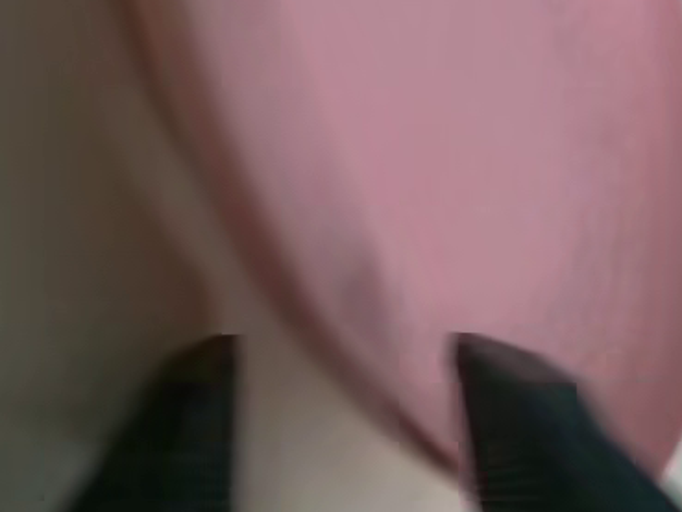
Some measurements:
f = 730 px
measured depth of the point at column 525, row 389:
8.3cm
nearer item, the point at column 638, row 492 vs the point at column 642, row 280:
the point at column 638, row 492
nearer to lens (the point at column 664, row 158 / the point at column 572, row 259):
the point at column 572, row 259
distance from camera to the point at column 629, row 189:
20.8cm
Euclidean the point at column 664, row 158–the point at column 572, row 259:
5.5cm
